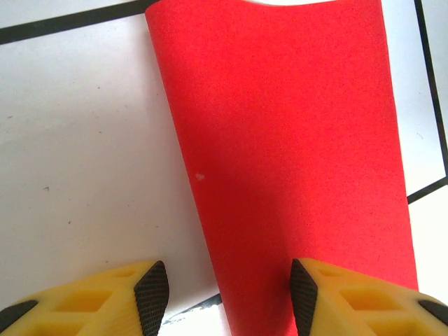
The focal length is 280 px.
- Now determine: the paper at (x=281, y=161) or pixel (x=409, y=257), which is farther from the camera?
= pixel (x=409, y=257)
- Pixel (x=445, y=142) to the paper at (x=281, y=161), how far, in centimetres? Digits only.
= 8.7
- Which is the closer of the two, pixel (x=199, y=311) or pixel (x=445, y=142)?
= pixel (x=199, y=311)
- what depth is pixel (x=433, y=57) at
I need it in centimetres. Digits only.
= 11.9
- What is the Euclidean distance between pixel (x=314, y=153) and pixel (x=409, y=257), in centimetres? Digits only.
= 7.3
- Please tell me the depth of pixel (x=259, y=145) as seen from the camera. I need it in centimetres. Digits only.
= 9.3
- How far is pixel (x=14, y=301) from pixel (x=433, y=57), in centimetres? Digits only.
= 17.9
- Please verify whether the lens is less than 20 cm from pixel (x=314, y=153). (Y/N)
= Y
